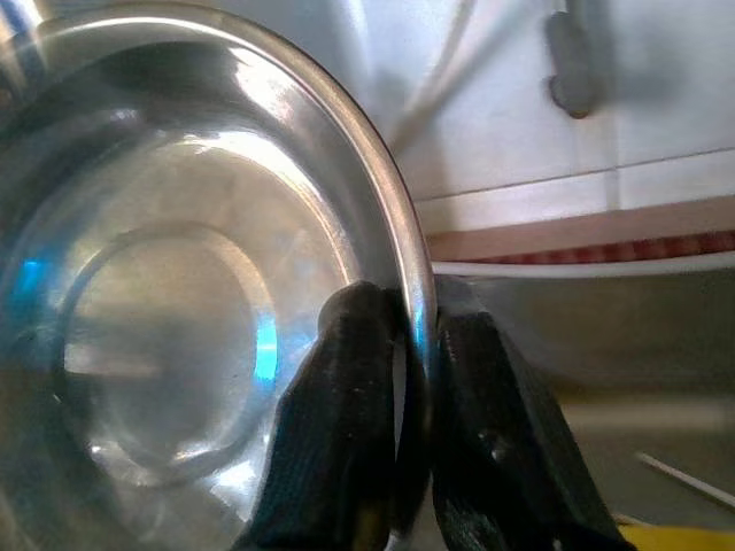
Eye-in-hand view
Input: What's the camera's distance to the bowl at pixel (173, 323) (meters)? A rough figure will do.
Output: 0.13 meters
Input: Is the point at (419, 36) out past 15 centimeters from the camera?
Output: yes
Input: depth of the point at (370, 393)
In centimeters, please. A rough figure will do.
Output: 6 centimeters
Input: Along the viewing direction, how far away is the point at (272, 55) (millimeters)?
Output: 98 millimeters
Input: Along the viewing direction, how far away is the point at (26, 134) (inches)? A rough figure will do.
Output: 5 inches
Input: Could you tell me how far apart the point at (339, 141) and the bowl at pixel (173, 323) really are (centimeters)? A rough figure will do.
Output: 8 centimeters
